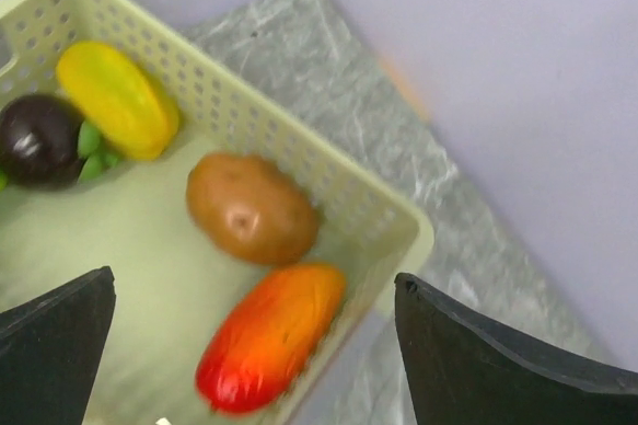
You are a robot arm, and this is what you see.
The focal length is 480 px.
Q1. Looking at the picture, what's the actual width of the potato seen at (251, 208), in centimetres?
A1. My estimate is 6.2 cm.

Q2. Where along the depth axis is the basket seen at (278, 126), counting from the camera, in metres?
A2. Somewhere near 0.293 m.

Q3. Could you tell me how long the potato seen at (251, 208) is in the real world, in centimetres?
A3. Best guess, 8.8 cm.

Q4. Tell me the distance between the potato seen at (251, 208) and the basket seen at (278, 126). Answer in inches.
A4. Around 2.1 in, point to point.

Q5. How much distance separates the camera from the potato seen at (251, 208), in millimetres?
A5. Its depth is about 288 mm.

